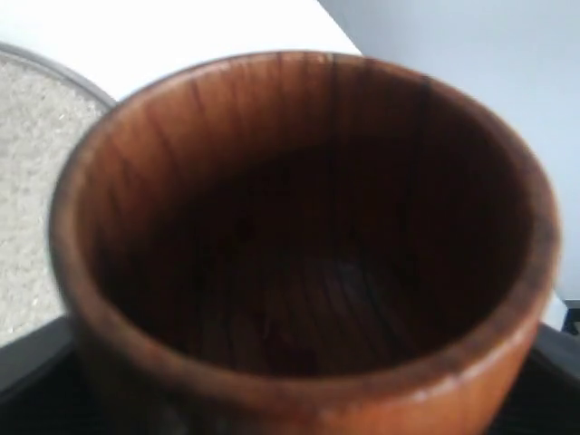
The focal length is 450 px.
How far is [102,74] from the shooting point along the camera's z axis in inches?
12.99

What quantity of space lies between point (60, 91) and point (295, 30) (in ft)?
0.777

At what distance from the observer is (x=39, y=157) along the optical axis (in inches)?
11.17

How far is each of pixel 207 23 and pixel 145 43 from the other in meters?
0.064

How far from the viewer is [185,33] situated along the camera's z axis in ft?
1.241

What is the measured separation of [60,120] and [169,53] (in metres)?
0.111

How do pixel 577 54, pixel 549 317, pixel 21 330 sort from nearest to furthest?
pixel 21 330 < pixel 577 54 < pixel 549 317

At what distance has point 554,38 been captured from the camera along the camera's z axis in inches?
15.77

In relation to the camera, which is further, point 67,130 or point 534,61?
point 534,61

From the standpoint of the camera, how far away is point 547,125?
45.1 centimetres

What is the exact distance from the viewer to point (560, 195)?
490mm

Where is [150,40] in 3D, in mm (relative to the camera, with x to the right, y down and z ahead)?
(-110, -128, 360)

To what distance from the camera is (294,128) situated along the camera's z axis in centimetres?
9.9

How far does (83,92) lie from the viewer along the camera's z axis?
30.8 cm

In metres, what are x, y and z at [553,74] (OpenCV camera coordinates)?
(0.246, -0.117, 0.420)

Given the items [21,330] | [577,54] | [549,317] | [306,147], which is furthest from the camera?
[549,317]

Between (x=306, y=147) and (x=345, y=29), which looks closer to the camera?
(x=306, y=147)

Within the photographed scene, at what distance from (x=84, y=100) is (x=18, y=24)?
0.229 ft

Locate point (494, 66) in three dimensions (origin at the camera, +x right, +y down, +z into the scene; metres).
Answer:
(0.202, -0.131, 0.443)

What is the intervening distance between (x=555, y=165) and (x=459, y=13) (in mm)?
188

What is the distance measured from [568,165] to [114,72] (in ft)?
1.449

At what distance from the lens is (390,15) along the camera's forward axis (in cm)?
46.7

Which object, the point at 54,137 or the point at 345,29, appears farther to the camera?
the point at 345,29
